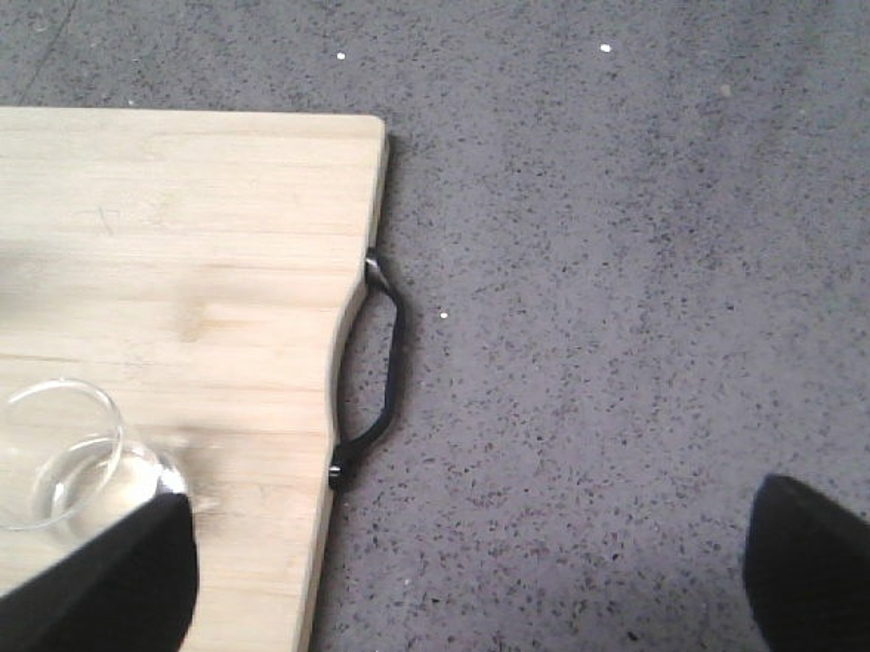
How much left-right adjustment before the fingers are lined up with the wooden board at pixel 182,247, in m? Positive means right. -0.132
So is the black handle at pixel 349,450 left of the fingers, or right of them? left
What's the approach-axis offset to the wooden board at pixel 182,247 from the fingertips, in m? 0.228
Is the black handle at pixel 349,450 still farther away than 0.2m along the line the tool tip is pointing? Write 1 for yes and 0 for no. 0
